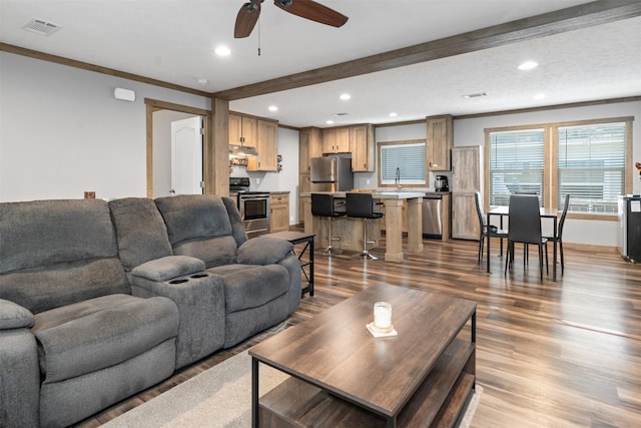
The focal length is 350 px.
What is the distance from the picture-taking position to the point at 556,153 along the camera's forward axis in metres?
6.48

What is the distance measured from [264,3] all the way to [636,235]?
5.84 metres

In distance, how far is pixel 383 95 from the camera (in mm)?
5711

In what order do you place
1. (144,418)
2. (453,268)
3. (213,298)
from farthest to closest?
(453,268)
(213,298)
(144,418)

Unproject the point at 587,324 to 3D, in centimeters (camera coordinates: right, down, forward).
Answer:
(223, 92, 296)

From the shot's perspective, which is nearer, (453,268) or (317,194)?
(453,268)

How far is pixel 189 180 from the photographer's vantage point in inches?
232

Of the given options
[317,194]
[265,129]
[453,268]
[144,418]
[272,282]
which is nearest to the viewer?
[144,418]

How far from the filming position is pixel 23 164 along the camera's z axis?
381cm

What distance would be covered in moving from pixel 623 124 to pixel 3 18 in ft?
27.5

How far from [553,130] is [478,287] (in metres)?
4.21

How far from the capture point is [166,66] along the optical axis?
4309 millimetres

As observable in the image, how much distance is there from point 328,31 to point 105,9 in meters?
1.86

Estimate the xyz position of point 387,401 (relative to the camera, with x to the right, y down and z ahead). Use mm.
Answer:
(217, 611, 1156)

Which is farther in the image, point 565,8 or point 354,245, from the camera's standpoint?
point 354,245

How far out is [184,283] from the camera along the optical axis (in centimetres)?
229

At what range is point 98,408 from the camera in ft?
5.82

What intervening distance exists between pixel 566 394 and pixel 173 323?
2.28m

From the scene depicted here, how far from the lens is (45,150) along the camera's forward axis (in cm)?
396

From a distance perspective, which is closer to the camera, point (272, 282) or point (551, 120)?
point (272, 282)

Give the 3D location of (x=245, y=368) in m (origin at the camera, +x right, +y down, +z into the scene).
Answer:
(-0.48, 0.99, 2.28)

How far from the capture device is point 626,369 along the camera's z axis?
2248mm

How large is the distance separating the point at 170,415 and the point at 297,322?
136cm
